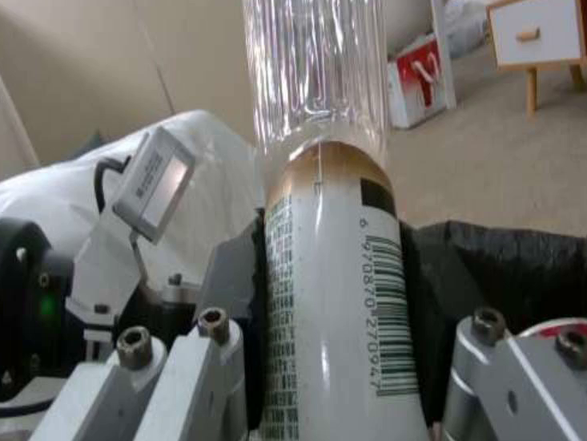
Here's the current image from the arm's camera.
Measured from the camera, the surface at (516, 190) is 1.16 metres away.
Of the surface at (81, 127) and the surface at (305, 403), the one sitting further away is the surface at (81, 127).
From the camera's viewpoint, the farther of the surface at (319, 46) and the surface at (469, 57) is the surface at (469, 57).
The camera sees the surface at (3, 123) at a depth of 3.00 metres.
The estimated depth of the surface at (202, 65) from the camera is 3.17 metres.
